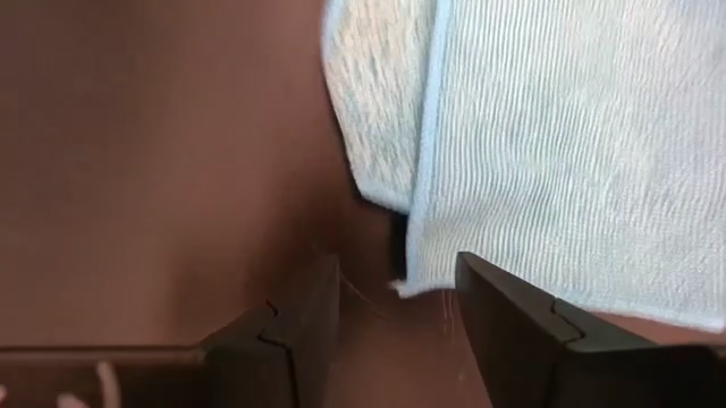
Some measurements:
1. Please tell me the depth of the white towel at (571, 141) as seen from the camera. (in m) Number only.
0.133
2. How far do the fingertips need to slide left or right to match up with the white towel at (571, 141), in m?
right by 0.065
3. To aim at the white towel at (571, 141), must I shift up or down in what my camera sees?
up
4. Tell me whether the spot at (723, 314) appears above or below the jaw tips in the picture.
below
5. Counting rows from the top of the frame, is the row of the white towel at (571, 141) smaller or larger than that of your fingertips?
smaller
